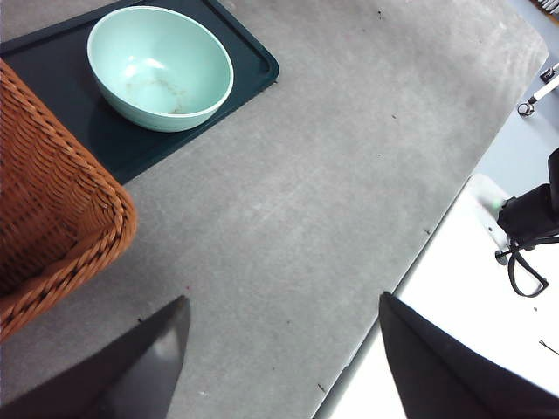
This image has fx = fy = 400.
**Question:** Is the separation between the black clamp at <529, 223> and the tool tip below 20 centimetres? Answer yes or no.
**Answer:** no

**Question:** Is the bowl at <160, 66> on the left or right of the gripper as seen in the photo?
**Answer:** left

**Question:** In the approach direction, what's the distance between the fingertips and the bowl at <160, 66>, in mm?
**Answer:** ~317 millimetres

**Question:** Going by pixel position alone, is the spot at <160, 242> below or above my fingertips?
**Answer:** above

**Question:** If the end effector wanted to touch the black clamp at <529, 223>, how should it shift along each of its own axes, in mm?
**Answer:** right: 285 millimetres, then down: 108 millimetres, then forward: 329 millimetres

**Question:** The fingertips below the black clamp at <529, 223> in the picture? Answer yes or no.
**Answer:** yes

